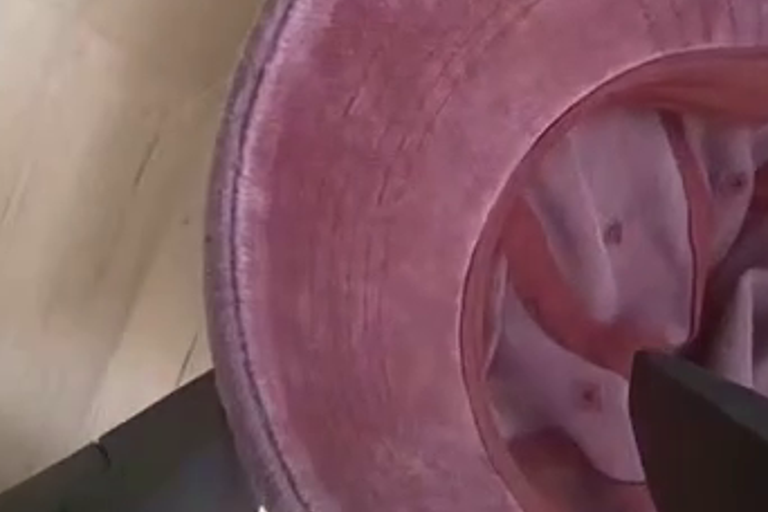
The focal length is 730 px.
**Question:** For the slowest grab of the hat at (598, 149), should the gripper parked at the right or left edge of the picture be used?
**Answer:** left

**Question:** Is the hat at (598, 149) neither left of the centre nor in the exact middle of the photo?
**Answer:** yes

